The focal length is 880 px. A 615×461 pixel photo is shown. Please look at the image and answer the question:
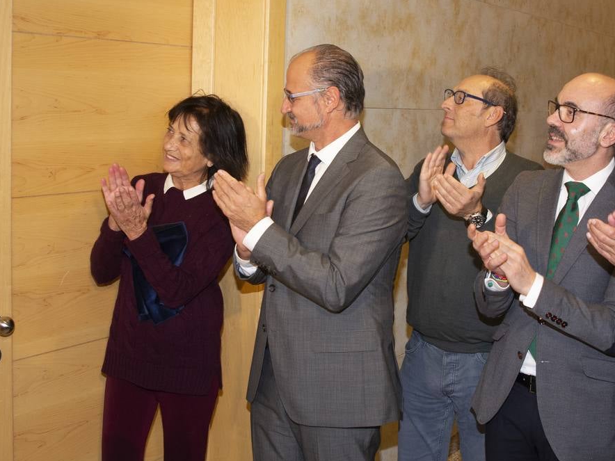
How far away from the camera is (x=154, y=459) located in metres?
3.40

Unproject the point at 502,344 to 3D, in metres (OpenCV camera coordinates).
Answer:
(0.61, 0.35, 2.71)

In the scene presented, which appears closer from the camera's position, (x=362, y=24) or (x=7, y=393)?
(x=7, y=393)

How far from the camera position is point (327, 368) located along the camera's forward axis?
8.89 feet

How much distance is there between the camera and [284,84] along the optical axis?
3144 millimetres

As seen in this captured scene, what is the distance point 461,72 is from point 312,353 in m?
2.18

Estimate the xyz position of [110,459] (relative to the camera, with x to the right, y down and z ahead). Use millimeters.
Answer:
(-679, 790, 3074)

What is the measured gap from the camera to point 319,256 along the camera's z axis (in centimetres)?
260

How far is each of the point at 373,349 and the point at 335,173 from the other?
56 cm

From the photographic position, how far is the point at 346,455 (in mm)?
2758

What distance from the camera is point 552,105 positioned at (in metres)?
2.73

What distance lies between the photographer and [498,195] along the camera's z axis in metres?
3.16

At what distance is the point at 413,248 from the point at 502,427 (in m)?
0.84

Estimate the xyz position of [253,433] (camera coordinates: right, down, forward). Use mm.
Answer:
(-182, 688, 2997)

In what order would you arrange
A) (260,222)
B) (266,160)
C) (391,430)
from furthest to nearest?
(391,430) > (266,160) > (260,222)

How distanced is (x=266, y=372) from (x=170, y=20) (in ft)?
4.47

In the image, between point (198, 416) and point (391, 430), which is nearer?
point (198, 416)

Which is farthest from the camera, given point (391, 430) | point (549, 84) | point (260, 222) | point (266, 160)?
point (549, 84)

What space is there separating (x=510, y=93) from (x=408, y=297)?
2.82ft

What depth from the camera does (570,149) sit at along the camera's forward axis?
8.59ft

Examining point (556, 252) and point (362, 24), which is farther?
point (362, 24)

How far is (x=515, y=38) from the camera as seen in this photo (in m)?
4.88

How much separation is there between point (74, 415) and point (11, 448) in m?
0.28
